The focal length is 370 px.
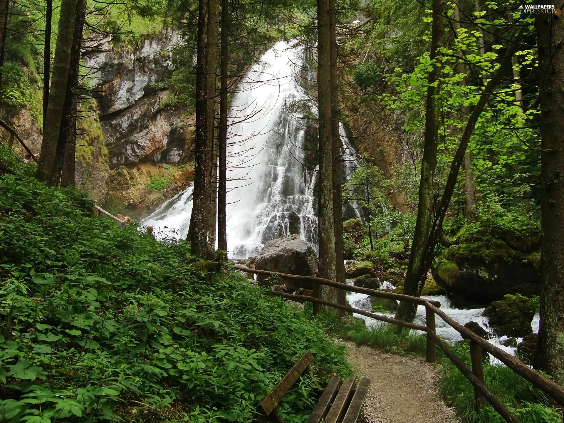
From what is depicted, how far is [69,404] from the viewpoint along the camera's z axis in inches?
75.9

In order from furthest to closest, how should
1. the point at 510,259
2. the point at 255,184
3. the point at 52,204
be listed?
the point at 255,184
the point at 510,259
the point at 52,204

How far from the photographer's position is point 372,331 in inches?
279

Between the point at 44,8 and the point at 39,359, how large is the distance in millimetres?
22370

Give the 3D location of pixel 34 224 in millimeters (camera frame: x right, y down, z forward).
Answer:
(-2950, 152, 4379)

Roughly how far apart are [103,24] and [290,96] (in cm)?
1305

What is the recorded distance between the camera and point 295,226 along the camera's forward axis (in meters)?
19.8

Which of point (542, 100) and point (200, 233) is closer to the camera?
point (542, 100)

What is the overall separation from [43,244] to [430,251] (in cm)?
673

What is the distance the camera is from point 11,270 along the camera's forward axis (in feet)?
10.6

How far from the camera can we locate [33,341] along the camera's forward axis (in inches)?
101

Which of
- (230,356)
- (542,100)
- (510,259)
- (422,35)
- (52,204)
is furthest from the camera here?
(422,35)

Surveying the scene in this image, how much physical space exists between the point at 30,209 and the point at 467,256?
36.5ft

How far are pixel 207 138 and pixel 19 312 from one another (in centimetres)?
457

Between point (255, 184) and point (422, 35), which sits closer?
point (422, 35)

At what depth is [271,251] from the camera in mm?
11781

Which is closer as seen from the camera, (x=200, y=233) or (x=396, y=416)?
(x=396, y=416)

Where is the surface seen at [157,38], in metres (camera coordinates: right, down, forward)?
(-8.93, -12.46, 26.41)

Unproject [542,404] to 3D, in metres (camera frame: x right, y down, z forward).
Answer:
(2.62, 1.94, 3.70)

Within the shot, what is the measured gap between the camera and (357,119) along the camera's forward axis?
71.5ft

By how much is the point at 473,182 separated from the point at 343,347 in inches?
482

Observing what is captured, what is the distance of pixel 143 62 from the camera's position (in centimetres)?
2594

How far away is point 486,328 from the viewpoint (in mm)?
9422
